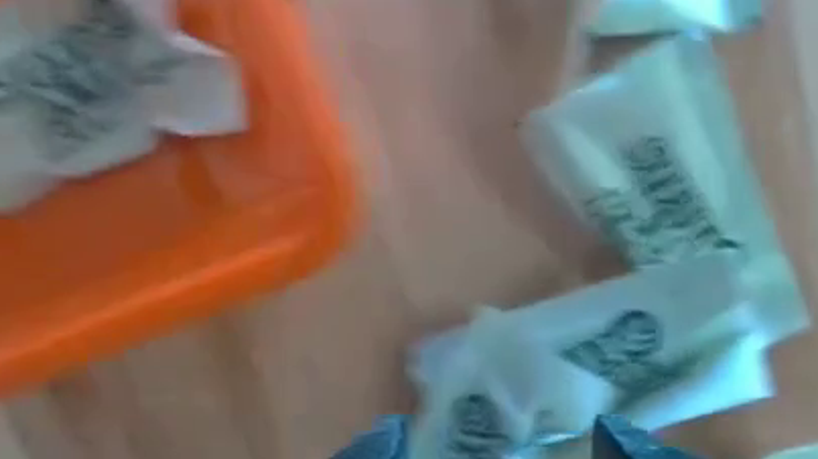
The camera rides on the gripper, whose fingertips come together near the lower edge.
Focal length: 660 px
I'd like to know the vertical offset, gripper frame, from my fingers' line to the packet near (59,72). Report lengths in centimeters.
Up: 6 centimetres
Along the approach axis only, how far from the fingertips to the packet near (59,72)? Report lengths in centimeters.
3 centimetres
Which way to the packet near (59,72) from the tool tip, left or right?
Left
